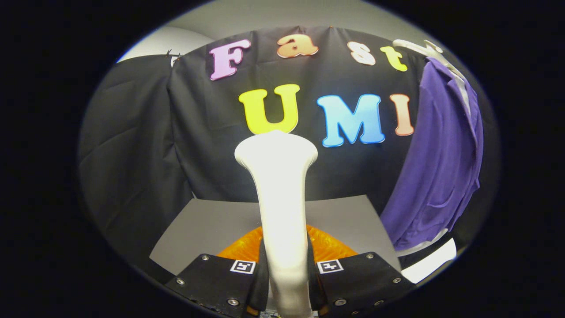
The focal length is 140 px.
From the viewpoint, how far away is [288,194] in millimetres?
114

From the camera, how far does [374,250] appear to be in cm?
19.1

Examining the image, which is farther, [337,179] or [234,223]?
[337,179]

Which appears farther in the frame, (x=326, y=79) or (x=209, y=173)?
(x=209, y=173)

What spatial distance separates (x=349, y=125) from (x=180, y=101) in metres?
0.98

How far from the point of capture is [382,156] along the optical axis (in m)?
0.74

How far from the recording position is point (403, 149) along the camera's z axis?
2.325 ft

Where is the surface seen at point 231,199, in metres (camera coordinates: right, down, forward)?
(-0.350, 0.251, 0.846)

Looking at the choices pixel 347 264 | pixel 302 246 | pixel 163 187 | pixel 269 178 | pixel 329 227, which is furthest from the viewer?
pixel 163 187

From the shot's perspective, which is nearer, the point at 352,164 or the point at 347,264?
the point at 347,264

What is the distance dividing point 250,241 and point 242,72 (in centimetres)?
85.8

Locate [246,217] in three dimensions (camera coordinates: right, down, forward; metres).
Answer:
(-0.099, 0.151, 0.331)

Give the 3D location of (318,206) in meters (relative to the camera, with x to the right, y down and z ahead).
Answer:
(0.081, 0.122, 0.350)

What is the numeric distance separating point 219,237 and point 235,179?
55.7 centimetres

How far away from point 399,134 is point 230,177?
1.07 meters

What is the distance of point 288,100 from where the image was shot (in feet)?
2.27

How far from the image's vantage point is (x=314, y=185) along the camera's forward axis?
826 millimetres

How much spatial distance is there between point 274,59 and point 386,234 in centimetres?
96.2

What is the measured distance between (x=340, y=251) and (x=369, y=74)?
955 mm

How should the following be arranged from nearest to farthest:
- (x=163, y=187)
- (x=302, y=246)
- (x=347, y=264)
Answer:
(x=347, y=264) < (x=302, y=246) < (x=163, y=187)

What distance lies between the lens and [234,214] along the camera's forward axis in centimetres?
34.4

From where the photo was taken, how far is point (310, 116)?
2.362 ft

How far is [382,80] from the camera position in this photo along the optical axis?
57.9 centimetres
